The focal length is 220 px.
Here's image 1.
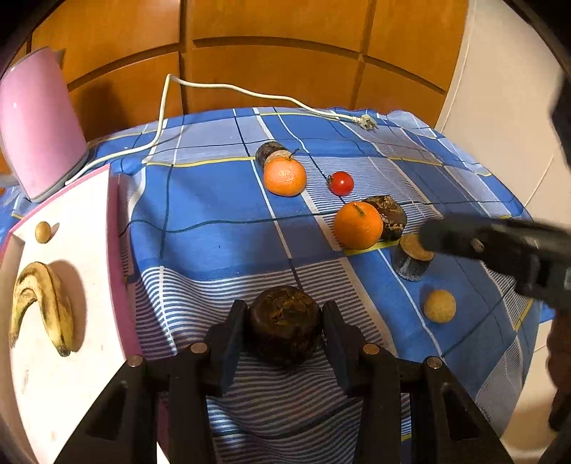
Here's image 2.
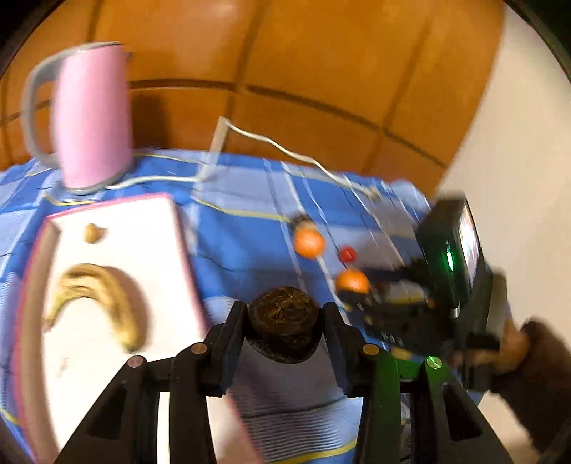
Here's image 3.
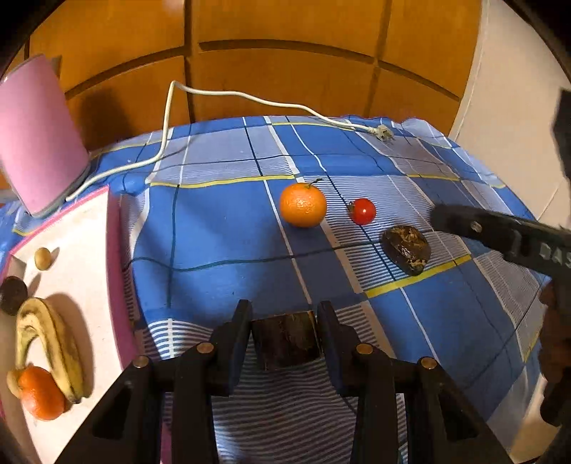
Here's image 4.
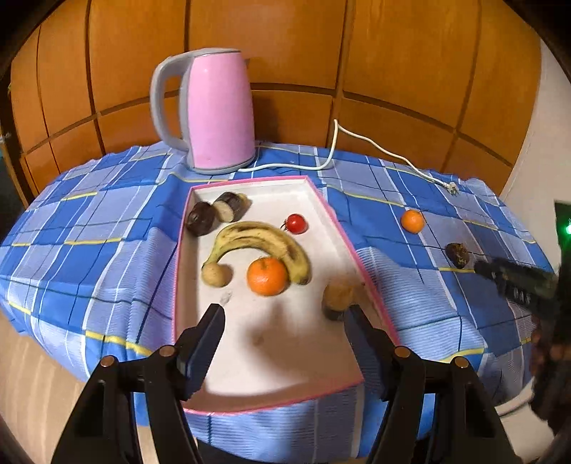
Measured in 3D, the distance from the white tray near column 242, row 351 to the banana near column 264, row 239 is 123 mm.
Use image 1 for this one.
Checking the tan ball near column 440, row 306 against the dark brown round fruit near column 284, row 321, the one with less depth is the dark brown round fruit.
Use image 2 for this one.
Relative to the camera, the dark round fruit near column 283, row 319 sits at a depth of 102 mm.
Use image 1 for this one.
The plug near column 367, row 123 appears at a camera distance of 371 mm.
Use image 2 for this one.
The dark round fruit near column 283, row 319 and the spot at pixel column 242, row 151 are 462 mm apart.
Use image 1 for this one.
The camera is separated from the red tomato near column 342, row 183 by 208 mm.
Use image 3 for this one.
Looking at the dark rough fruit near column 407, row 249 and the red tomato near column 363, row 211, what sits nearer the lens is the dark rough fruit.
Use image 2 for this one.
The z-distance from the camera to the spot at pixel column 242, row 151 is 471 mm.
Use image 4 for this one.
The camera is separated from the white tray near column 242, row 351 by 180 mm.
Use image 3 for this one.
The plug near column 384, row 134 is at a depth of 348 mm.
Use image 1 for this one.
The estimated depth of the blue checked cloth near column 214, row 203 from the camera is 190 mm.
